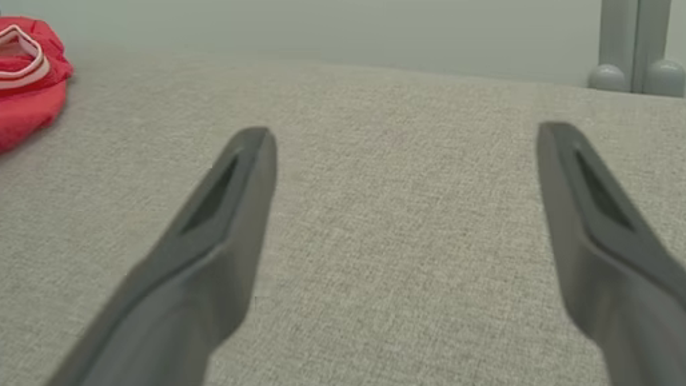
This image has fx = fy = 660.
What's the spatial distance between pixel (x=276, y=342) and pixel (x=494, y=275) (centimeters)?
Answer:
8.6
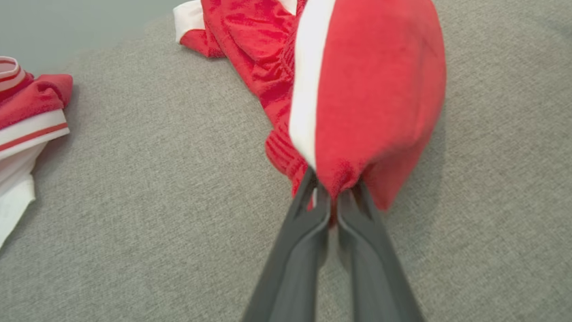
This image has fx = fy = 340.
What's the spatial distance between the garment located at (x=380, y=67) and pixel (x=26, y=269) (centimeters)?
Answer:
19.5
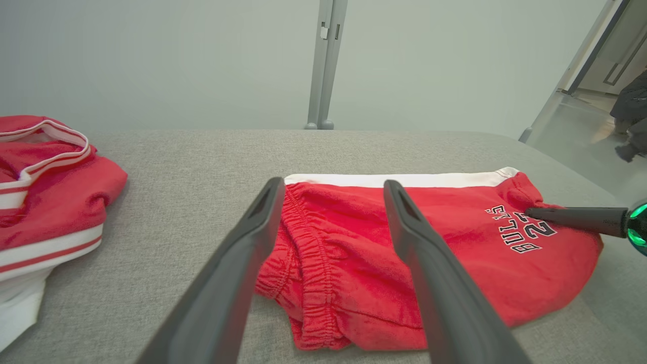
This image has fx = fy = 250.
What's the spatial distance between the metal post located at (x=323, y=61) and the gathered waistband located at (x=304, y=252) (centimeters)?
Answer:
55.5
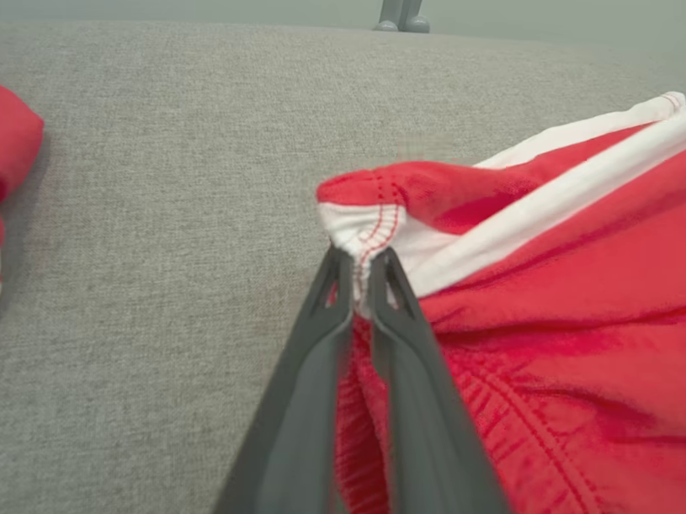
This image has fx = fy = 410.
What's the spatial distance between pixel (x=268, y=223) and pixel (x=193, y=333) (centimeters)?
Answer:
4.9
